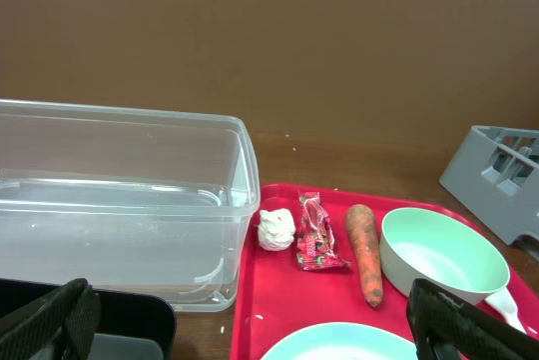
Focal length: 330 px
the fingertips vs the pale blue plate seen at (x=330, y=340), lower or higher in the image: Higher.
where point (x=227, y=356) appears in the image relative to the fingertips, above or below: Below.
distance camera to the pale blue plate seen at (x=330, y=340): 25.4 cm.
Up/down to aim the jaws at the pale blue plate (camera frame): Down.
